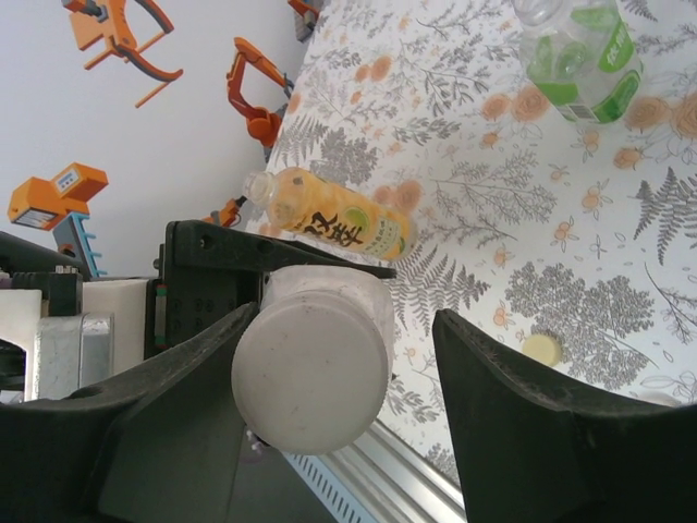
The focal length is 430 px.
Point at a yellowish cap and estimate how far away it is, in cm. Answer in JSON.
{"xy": [541, 350], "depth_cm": 36.9}
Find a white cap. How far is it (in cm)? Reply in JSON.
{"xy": [313, 376], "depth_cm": 10.2}
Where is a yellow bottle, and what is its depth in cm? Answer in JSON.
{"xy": [332, 223], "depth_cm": 42.0}
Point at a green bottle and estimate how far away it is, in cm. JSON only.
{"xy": [576, 55], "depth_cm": 29.1}
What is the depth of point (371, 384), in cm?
10.3
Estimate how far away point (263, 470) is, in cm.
62.2
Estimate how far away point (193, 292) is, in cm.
21.5
